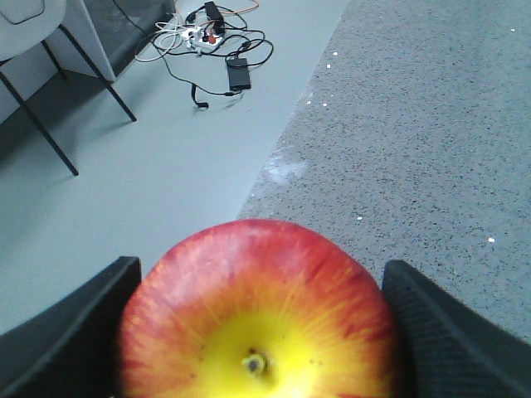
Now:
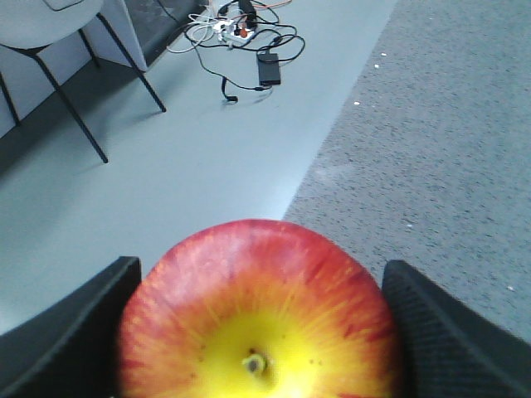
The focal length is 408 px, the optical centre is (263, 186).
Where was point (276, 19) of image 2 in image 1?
[244, 24]
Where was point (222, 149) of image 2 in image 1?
[195, 156]
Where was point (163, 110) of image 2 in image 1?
[134, 120]
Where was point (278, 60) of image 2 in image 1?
[247, 65]
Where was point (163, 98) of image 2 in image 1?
[133, 107]
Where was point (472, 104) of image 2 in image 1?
[419, 98]
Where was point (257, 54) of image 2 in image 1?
[226, 59]
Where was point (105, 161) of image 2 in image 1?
[75, 174]
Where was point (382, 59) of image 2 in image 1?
[334, 58]
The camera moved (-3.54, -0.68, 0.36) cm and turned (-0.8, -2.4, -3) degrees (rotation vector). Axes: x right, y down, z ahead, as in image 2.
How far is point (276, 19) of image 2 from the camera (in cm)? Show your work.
Match in image 1: (244, 24)
Lens distortion: small
Corrected for the turn = (244, 24) rotated by (0.8, 2.4, 3) degrees = (270, 17)
Disparity in x = 270 - 276 = -6 px, too small to triangulate
Depth ≈ 220.1 cm
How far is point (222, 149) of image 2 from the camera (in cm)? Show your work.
Match in image 1: (195, 156)
Lens distortion: small
Corrected for the turn = (195, 156) rotated by (0.8, 2.4, 3) degrees = (214, 147)
Disparity in x = 214 - 222 = -8 px, too small to triangulate
Depth ≈ 166.7 cm
